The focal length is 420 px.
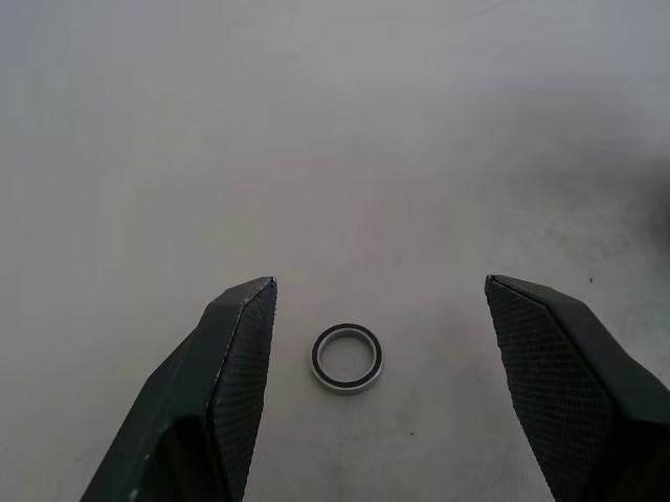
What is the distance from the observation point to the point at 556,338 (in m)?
0.070

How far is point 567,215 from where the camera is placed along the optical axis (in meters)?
0.147

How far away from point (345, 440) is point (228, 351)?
0.055m

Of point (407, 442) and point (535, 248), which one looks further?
point (535, 248)

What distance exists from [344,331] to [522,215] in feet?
0.260

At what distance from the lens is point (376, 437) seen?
0.106 metres

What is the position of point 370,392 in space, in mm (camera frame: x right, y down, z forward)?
(10, 38, 113)

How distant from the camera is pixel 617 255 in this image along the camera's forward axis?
137 mm

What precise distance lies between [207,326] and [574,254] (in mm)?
124

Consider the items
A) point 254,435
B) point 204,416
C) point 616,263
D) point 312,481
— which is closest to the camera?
point 204,416

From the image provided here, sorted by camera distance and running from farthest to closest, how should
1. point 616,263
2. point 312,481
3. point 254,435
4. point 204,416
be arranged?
point 616,263, point 312,481, point 254,435, point 204,416

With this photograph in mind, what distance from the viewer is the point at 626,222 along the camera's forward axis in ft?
0.474

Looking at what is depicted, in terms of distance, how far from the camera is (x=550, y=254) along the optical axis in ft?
0.454

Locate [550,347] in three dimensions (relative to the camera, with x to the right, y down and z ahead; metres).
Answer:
(0.038, 0.016, 0.072)

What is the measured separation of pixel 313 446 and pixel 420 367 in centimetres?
3.6

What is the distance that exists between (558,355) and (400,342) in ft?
0.181

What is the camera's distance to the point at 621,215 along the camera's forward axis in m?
0.146

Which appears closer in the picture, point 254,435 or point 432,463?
point 254,435

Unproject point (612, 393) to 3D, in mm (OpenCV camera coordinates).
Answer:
(39, 20, 58)

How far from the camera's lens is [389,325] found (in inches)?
4.85

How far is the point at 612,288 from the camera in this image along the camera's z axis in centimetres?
12.8

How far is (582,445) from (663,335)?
0.077 metres

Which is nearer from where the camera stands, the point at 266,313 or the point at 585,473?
the point at 585,473
